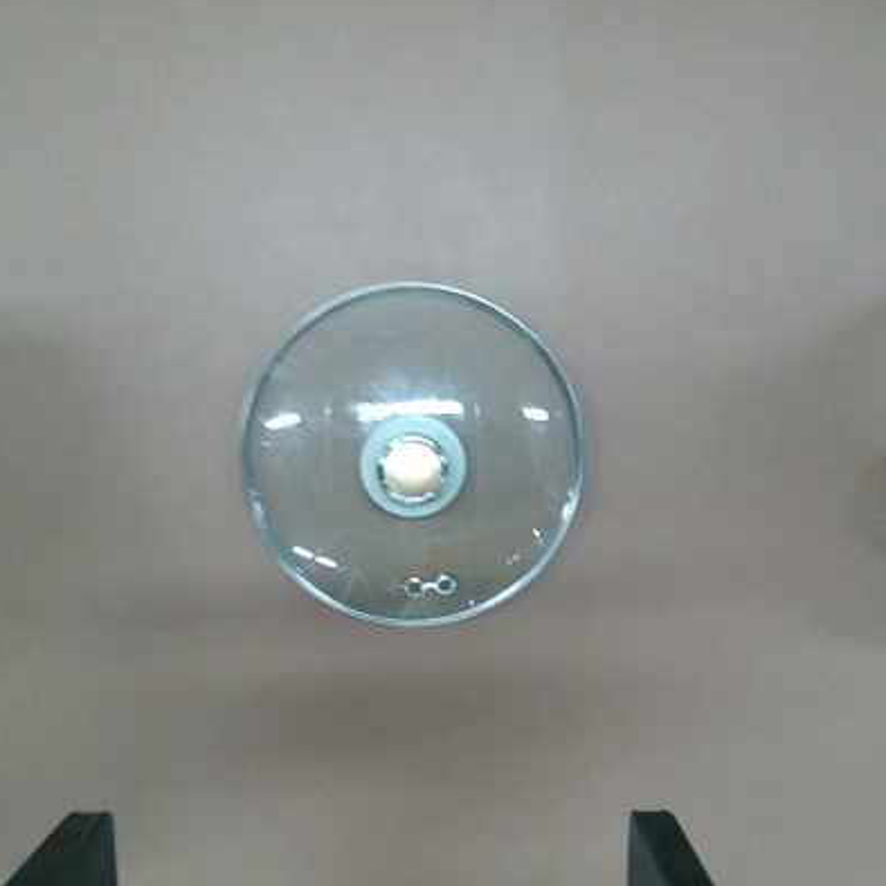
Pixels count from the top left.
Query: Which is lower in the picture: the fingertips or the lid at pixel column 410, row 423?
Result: The fingertips.
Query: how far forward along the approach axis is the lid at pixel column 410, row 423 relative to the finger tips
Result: Roughly 42.6 centimeters.
